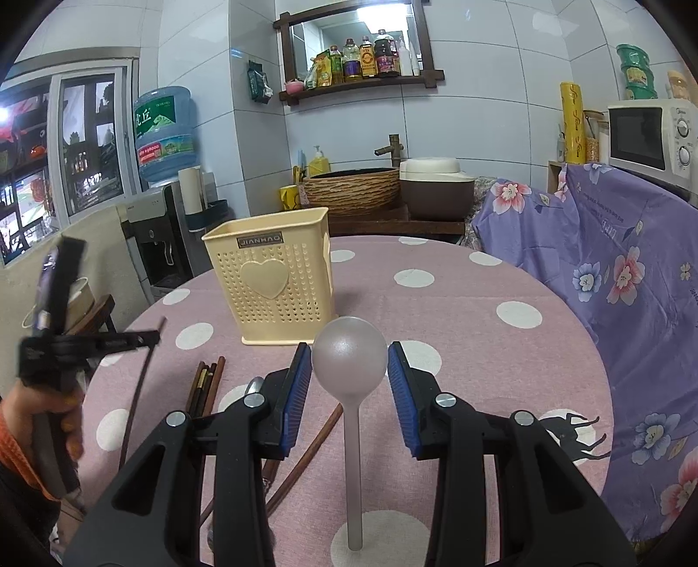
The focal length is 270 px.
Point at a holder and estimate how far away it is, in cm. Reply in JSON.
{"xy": [270, 292], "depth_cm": 29.6}
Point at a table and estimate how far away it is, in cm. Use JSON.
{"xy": [480, 327], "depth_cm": 31.5}
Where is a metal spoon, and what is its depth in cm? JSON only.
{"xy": [349, 357], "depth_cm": 12.4}
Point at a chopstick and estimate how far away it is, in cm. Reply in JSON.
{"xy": [139, 388], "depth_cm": 25.8}
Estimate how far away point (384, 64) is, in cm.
82.5
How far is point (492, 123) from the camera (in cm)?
91.5
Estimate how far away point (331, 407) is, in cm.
24.0
